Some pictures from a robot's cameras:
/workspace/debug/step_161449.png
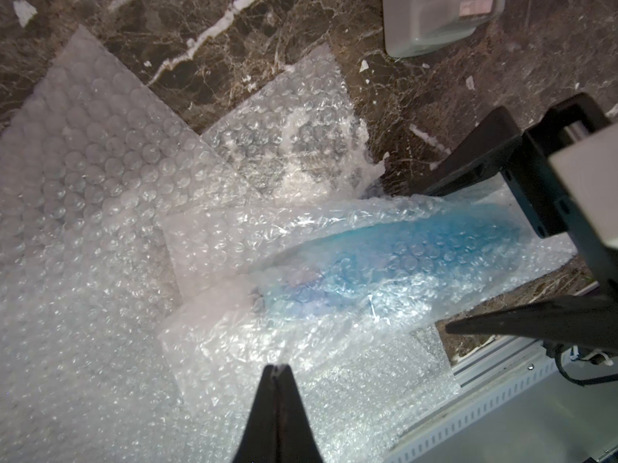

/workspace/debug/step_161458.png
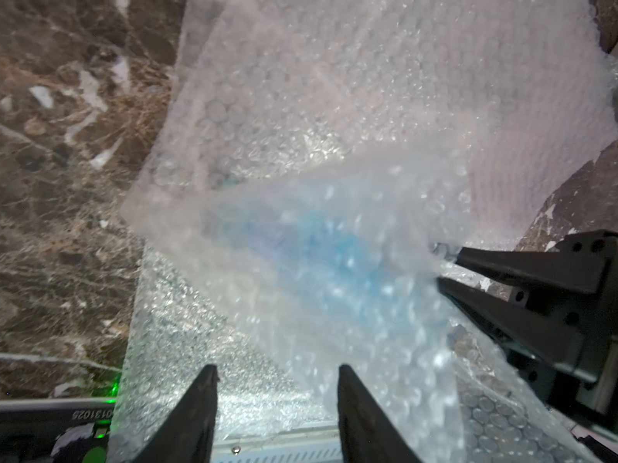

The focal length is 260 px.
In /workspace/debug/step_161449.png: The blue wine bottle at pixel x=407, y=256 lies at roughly 0.175 metres from the camera.
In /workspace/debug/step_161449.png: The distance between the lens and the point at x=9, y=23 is 0.106 metres.
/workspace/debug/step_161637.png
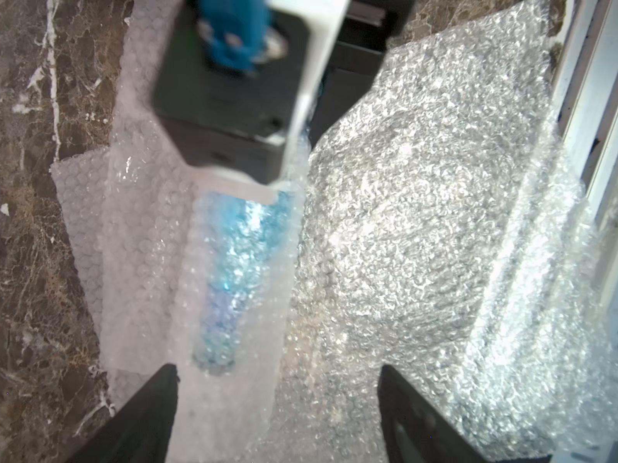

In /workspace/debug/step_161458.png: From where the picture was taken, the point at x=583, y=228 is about 0.325 metres away.
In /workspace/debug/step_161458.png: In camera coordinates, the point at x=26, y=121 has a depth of 0.113 metres.
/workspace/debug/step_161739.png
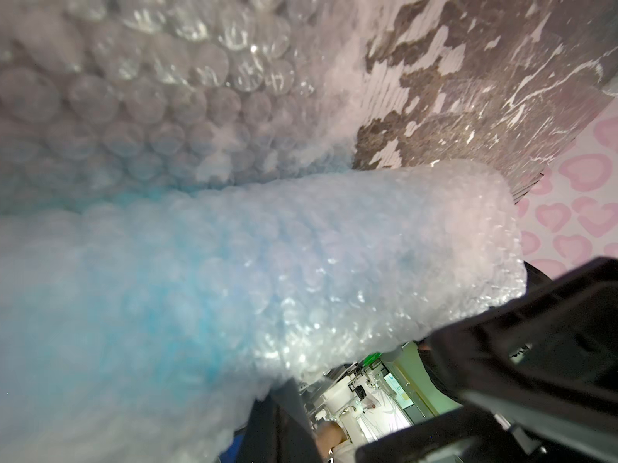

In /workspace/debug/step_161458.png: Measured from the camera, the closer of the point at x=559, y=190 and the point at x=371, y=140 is the point at x=371, y=140.
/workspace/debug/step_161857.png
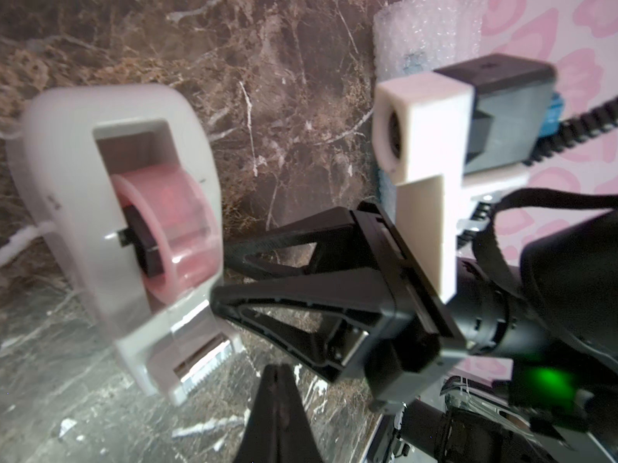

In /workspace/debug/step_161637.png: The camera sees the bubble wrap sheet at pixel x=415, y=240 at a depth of 0.221 metres.
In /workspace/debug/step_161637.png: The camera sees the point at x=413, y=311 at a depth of 0.224 metres.
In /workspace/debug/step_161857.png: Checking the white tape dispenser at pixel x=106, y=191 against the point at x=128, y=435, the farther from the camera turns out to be the point at x=128, y=435.
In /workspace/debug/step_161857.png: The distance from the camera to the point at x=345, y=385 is 0.313 metres.
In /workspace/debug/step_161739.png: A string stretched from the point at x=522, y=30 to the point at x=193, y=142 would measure 0.188 metres.
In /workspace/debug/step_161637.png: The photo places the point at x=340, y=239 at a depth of 0.217 metres.
